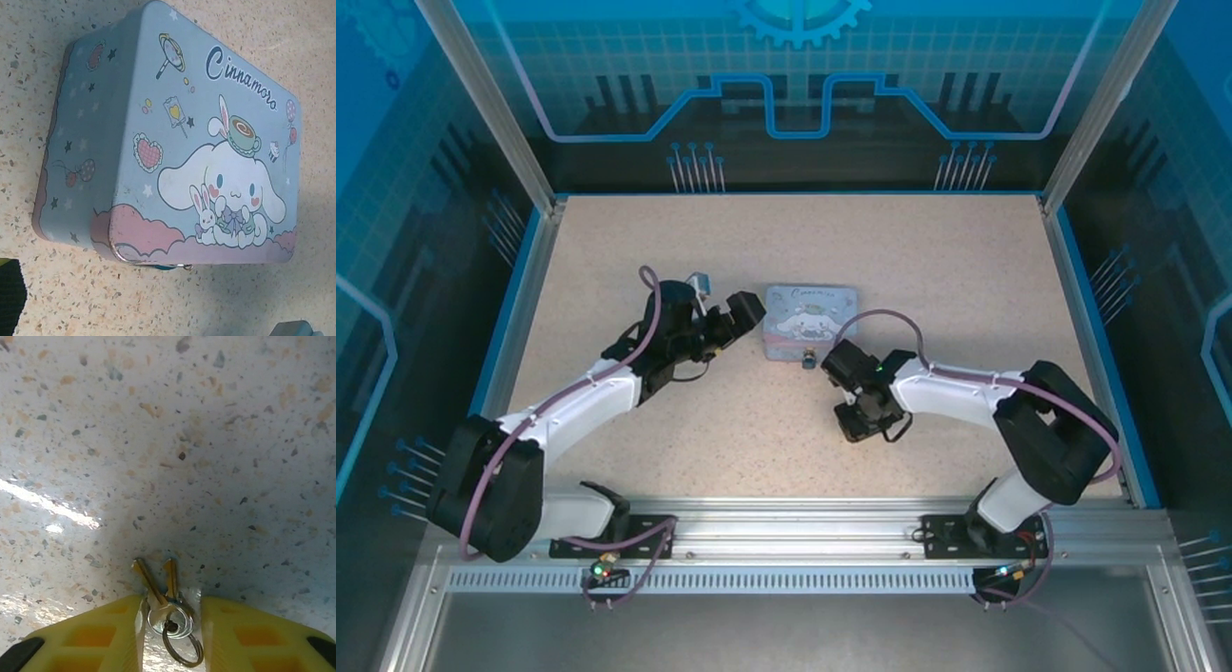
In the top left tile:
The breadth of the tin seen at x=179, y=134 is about 12.8cm.
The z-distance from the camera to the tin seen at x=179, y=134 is 19.1cm.
